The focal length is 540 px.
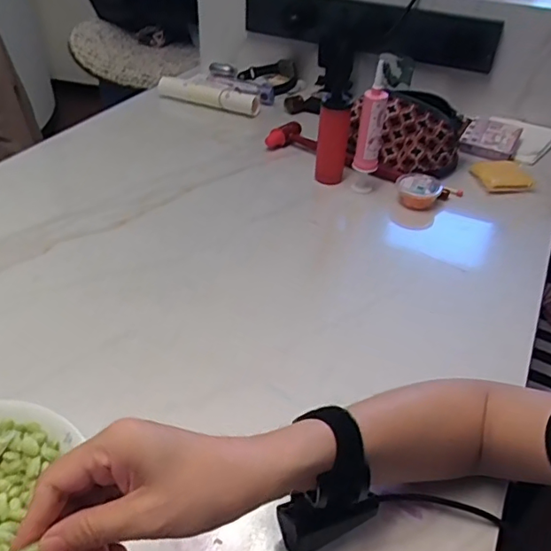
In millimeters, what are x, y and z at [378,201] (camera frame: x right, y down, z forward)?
(156, -112, 818)

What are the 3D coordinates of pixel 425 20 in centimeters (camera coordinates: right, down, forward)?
(29.7, -50.4, 107.0)

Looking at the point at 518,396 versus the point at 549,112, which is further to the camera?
the point at 549,112

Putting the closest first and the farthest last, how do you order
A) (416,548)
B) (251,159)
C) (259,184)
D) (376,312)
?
(416,548), (376,312), (259,184), (251,159)

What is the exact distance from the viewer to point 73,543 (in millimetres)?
283

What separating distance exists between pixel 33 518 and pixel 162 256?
0.42 metres

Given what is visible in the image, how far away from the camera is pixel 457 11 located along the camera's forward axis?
1052 millimetres

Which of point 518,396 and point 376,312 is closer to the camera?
point 518,396

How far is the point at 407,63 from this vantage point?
99.1 centimetres

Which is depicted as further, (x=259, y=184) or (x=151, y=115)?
(x=151, y=115)

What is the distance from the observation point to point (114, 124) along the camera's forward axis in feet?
3.37

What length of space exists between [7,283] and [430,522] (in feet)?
1.69

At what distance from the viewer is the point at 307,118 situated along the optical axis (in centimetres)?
102.9

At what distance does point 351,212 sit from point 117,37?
4.100ft

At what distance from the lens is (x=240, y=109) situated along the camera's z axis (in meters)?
1.04

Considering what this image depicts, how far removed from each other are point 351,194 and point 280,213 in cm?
13.1

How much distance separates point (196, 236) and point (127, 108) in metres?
0.48

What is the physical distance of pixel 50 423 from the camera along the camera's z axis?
43.9 cm

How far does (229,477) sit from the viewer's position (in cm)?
29.1

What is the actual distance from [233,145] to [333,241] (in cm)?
31.4

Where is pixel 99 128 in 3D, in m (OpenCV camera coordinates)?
(-0.324, -0.270, 0.995)

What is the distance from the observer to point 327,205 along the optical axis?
0.78 meters

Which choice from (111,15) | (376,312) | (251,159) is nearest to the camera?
(376,312)
